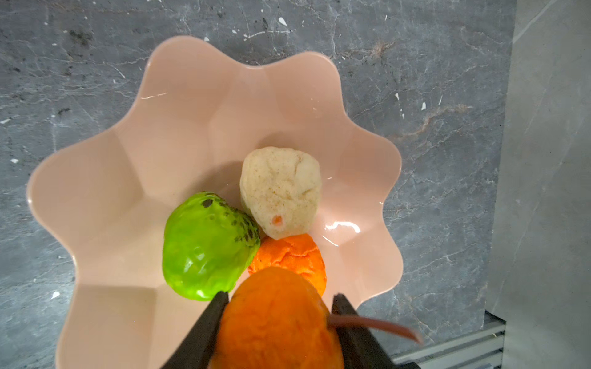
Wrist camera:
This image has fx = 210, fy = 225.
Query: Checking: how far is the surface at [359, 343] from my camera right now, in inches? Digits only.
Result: 2.5
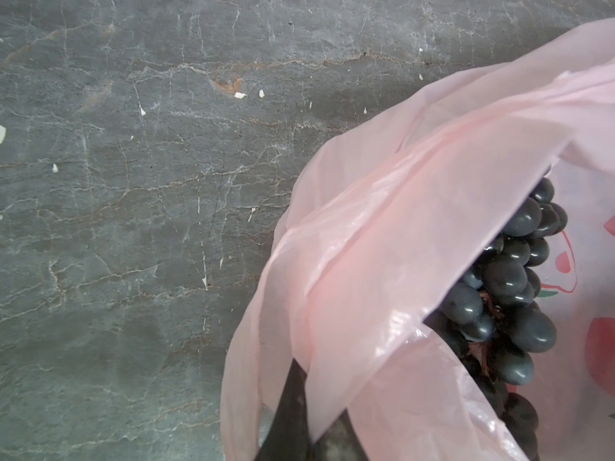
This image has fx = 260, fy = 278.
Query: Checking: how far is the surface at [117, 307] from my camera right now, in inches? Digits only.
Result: 5.4
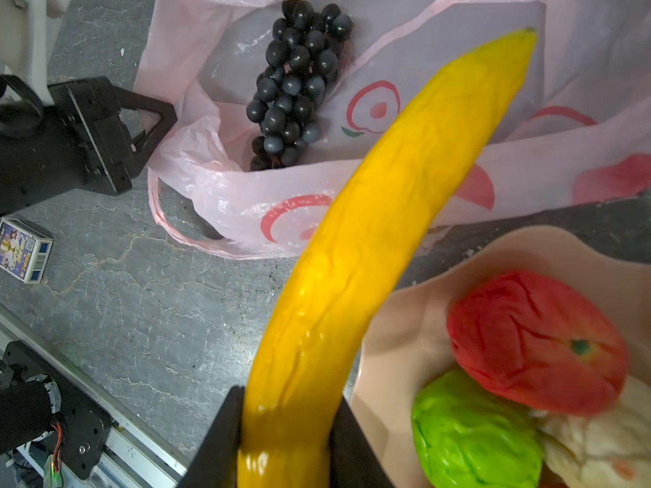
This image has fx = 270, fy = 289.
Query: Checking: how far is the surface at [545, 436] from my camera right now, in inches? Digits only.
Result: 6.7
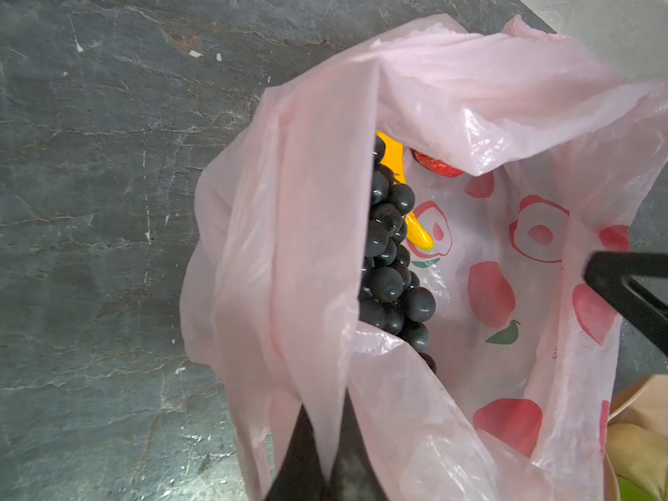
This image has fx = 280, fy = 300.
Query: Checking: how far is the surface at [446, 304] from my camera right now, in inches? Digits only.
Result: 9.3
